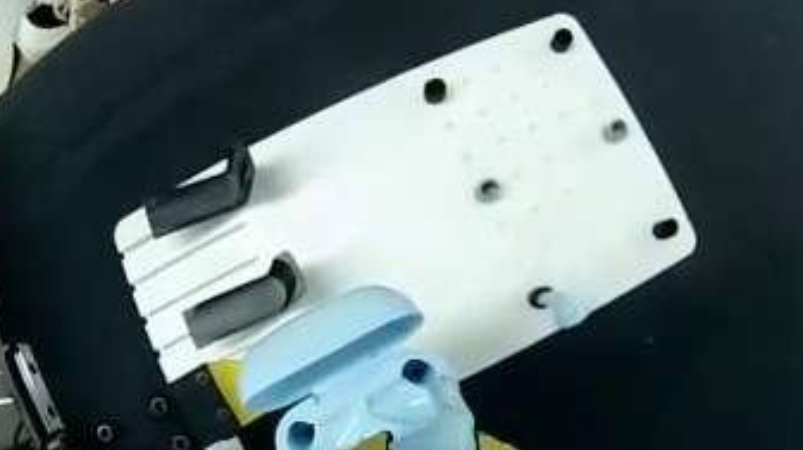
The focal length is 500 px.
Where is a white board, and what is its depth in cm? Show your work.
Location: (368, 186)
Edges: (336, 105), (465, 376)
Span in the image = sqrt((465 - 336)^2 + (376 - 105)^2) = 300 px
Real span: about 15.8 cm
Distance = focal length * real span / span in the image = 500 * 15.8 / 300 = 26.3 cm
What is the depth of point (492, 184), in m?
0.247
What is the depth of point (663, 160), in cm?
27.0
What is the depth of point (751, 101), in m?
0.277
